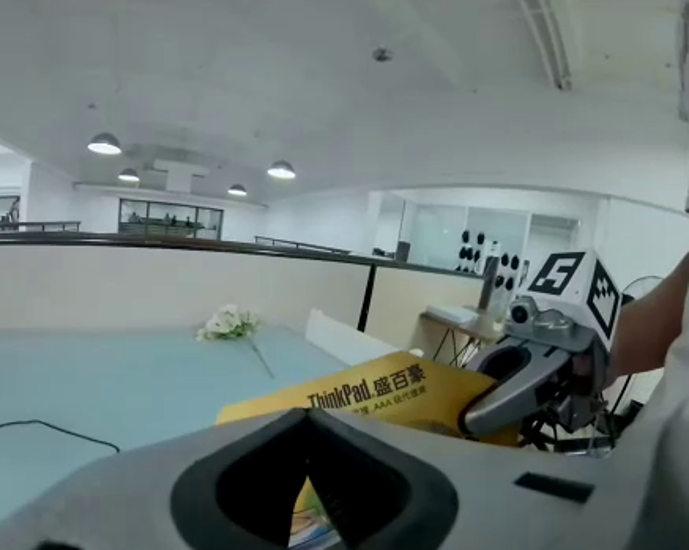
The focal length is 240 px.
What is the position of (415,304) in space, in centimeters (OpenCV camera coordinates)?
(44.6, 18.4, 148.4)

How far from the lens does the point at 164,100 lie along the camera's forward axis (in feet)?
9.20

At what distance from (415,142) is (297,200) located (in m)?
3.54

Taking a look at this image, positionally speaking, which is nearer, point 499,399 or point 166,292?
point 499,399

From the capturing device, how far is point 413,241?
18.766 ft

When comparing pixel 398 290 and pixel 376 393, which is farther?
pixel 398 290

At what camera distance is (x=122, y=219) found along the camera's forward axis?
4.60 meters

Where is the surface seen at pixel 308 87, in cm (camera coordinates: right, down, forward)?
(-45.5, -294.8, 318.5)

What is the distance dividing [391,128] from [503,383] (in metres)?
4.47

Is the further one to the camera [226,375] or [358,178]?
[358,178]

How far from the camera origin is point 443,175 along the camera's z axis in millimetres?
3273

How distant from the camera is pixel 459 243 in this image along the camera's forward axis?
499.3 cm

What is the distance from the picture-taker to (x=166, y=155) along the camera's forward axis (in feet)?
14.94

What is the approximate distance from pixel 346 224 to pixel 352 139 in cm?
173.4

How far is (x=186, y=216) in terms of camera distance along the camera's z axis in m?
5.55

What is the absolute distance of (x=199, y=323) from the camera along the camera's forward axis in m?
0.65

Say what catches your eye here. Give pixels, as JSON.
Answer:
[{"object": "ceiling", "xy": [273, 35]}, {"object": "black rail", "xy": [37, 234]}, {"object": "low cream wall", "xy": [37, 292]}]

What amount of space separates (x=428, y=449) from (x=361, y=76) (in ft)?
13.66
